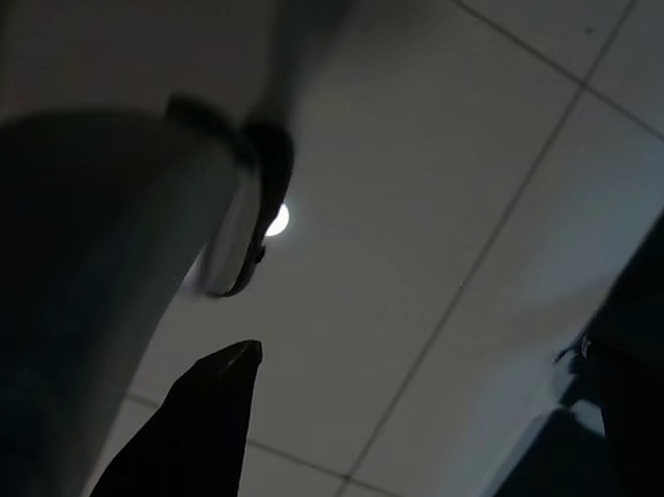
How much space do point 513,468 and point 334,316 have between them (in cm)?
30.7

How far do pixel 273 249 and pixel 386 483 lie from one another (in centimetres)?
32.8

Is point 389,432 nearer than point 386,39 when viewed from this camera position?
No

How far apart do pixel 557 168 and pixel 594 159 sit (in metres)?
0.043

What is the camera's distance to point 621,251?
0.625m

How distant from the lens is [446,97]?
576 mm

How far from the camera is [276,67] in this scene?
0.563m

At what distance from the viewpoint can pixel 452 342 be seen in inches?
25.61

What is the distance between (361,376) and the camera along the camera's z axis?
658 mm

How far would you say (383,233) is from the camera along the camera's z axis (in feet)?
2.020

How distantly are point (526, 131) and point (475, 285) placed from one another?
0.177 m

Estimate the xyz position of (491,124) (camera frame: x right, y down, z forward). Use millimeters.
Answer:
(167, -130, 585)

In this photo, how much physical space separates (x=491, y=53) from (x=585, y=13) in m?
0.103

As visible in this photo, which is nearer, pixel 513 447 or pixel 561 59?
pixel 561 59

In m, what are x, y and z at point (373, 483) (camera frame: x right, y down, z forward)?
(0.052, 0.291, 0.693)

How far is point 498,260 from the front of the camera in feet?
2.055

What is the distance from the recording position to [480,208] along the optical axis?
2.000ft

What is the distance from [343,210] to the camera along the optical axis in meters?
0.607

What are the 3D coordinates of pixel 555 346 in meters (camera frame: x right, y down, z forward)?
(0.266, 0.117, 0.654)

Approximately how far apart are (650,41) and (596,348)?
23.22 inches
